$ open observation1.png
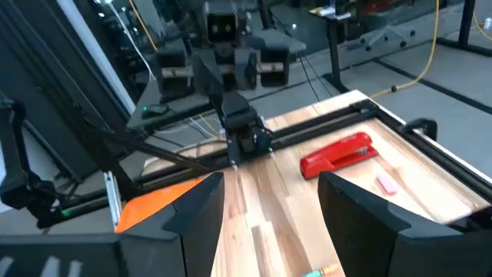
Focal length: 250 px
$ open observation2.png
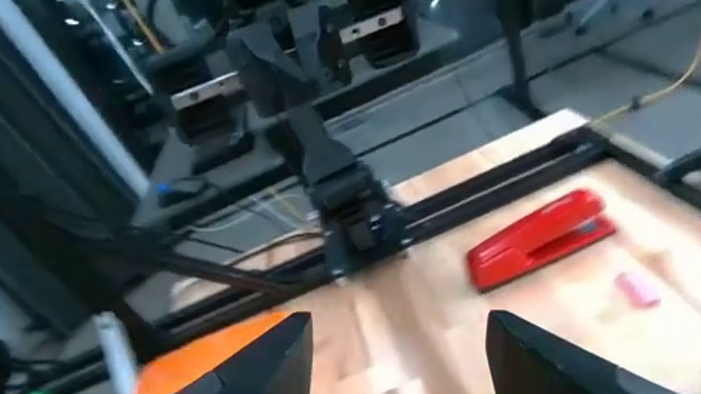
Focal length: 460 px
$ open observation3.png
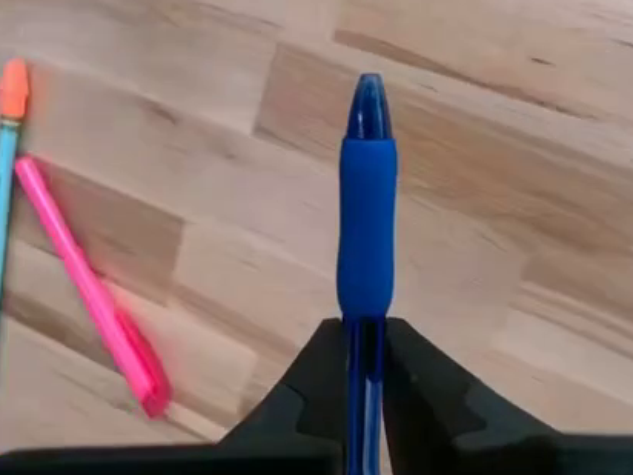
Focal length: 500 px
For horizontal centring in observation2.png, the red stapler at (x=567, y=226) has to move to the left.
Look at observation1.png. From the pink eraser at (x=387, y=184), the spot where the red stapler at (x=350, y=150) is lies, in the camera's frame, 5 cm left, 7 cm up and 6 cm forward.
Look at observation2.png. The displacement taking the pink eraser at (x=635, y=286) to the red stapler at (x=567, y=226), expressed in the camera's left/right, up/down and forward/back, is 5 cm left, 6 cm up and 5 cm forward.
